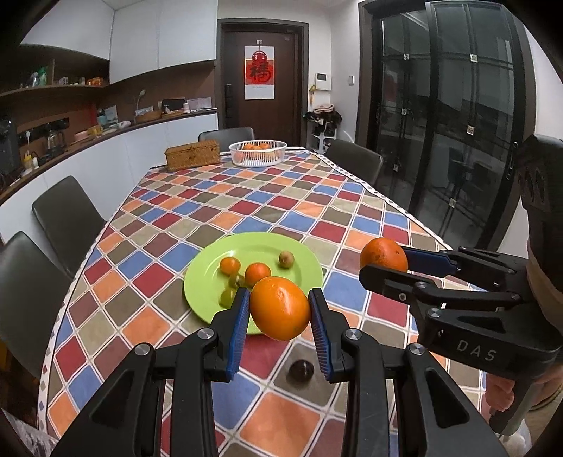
the worktop located at (352, 210) depth estimate (cm): 54
nearest to cam (the smooth orange located at (280, 308)|the point at (154, 94)): smooth orange located at (280, 308)
the point at (346, 384) depth from viewpoint (cm): 20
the point at (369, 151) depth value (cm): 73
more distant of the point at (381, 82) / the point at (360, 198): point at (381, 82)
camera range to the point at (167, 247) (cm): 41
the point at (190, 107) camera range (cm): 165
the smooth orange located at (280, 308) ↔ the worktop located at (352, 210) distance (cm): 49
